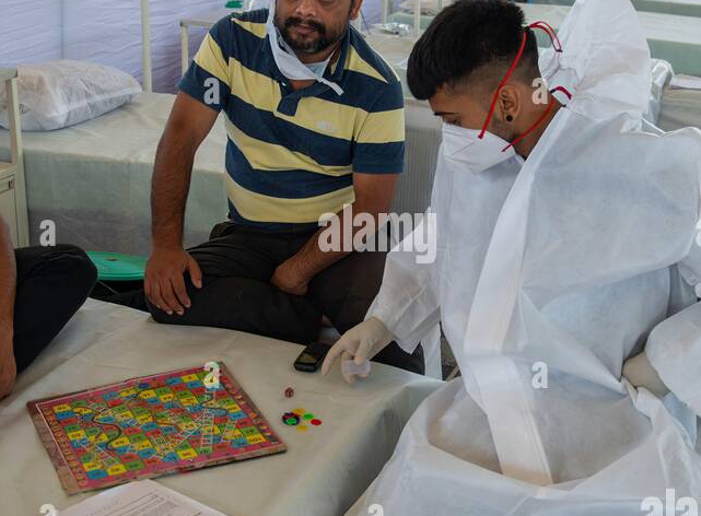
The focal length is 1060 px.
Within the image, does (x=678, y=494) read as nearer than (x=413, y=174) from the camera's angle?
Yes

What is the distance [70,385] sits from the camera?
190 cm

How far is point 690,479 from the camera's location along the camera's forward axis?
1448 mm

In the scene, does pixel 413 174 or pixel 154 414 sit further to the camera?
pixel 413 174

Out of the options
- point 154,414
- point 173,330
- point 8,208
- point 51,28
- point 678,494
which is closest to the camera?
point 678,494

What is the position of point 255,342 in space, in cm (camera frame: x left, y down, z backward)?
(19, 17, -210)

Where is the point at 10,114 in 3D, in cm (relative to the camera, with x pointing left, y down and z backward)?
(94, -40, -297)

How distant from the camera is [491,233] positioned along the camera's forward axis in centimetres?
169

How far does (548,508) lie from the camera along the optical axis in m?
1.45

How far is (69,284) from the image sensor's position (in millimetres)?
2061

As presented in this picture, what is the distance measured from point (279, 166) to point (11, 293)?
69 centimetres

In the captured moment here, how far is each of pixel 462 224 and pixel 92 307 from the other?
2.98ft

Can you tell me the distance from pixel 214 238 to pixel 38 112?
1.09m

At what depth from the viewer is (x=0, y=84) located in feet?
10.5

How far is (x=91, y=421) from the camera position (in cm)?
176

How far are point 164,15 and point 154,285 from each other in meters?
3.12

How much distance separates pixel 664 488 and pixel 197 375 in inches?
33.9

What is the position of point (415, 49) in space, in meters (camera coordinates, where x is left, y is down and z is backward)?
(-0.10, -0.32, -1.65)

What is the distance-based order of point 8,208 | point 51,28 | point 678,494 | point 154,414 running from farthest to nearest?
point 51,28
point 8,208
point 154,414
point 678,494

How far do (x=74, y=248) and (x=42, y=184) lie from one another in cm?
110

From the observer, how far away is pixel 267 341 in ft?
6.91

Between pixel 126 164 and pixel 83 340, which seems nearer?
pixel 83 340

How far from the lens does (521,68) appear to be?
159cm
